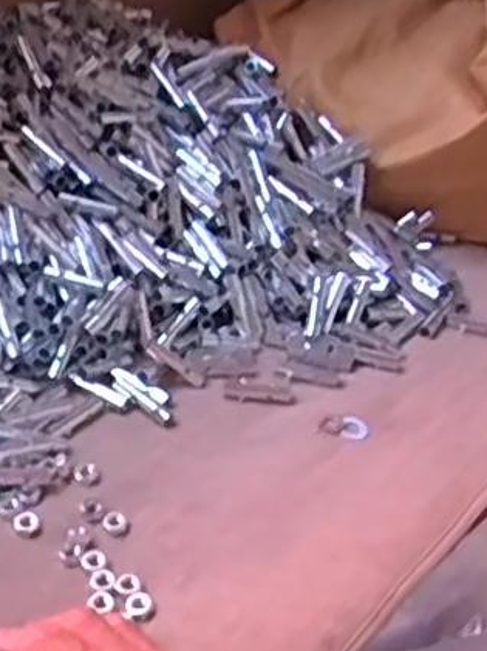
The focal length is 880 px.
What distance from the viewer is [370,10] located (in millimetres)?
758

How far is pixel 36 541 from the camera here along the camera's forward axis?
0.457m

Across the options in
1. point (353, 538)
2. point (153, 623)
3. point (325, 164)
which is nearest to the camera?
point (153, 623)

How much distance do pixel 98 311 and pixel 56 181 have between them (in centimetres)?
10.8

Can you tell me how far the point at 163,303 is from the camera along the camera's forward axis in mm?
592

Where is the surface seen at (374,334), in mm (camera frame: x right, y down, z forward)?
(88, 8, 616)

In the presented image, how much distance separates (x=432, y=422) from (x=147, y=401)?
180 millimetres

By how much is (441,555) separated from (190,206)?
29.5 centimetres

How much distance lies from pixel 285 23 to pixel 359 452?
0.395 metres

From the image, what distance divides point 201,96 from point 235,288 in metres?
0.171

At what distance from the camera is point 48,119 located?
63.0 centimetres

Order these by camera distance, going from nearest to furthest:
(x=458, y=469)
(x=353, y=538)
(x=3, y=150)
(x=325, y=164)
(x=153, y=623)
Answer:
(x=153, y=623) → (x=353, y=538) → (x=458, y=469) → (x=3, y=150) → (x=325, y=164)

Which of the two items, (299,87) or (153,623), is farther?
(299,87)

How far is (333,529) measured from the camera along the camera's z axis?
472 millimetres

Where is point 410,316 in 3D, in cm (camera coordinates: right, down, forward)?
(11.6, -0.5, 64.3)

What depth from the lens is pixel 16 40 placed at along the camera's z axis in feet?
2.097

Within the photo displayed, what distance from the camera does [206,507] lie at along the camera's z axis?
0.487 m

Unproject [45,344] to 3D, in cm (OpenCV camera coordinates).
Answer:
(-12.4, 1.2, 54.6)

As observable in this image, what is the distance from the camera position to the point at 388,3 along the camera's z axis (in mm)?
762

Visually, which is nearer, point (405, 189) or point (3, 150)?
point (3, 150)

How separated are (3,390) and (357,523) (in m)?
0.221

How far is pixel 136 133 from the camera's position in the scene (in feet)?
2.093
